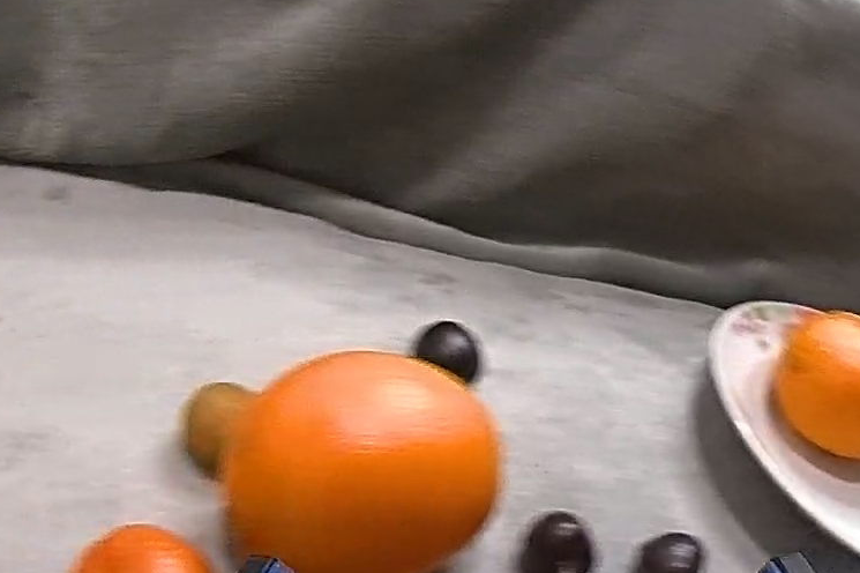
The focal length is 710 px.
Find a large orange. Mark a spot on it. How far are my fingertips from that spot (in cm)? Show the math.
Where the fingertips would meet: at (525, 558), depth ≈ 13.1 cm
Large orange: at (363, 469), depth ≈ 16.2 cm
Ahead = object depth − fingertip depth = 16.2 − 13.1 = 3.1 cm
Right of the fingertips ≈ -3.8 cm
Down from the fingertips ≈ -1.2 cm
Distance = √(ahead² + right² + down²) = √(3.1² + (-3.8)² + (-1.2)²) = 5.0 cm
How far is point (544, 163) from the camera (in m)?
0.333
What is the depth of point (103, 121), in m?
0.272
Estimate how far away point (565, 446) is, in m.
0.264
